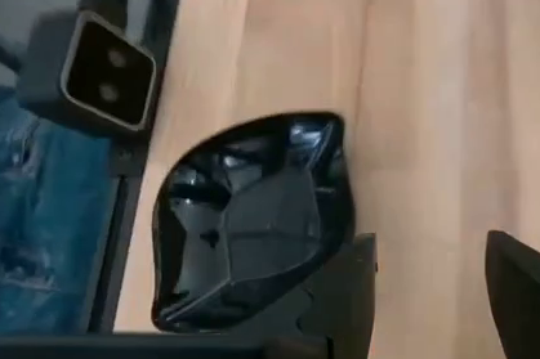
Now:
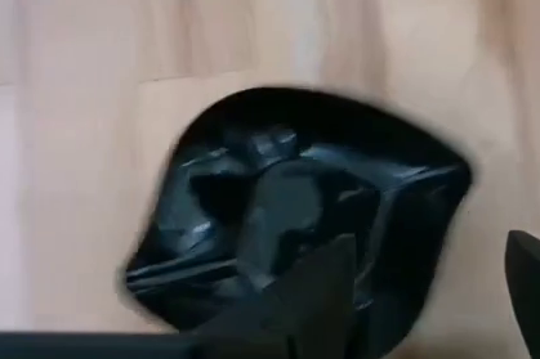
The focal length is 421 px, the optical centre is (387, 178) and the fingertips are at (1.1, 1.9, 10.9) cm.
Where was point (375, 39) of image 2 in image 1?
[507, 162]
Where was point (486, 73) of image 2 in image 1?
out of view
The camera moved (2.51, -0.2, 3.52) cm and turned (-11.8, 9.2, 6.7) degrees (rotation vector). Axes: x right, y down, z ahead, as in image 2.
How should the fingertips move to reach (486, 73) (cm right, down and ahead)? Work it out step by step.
Match in image 1: out of view, so can't triangulate
Depth by eye ≈ 14.8 cm
Right of the camera = (x - centre x) * depth / focal length = (486 - 387) * 14.8 / 421 = 3.5 cm
Down from the camera = (y - centre y) * depth / focal length = (73 - 178) * 14.8 / 421 = -3.7 cm
From the fingertips = (right, down, depth) - fingertips = (3.5, -3.7, 14.8) - (1.1, 1.9, 10.9) = (2.4, -5.6, 3.9) cm
If I closed now, would that point be between the fingertips? no
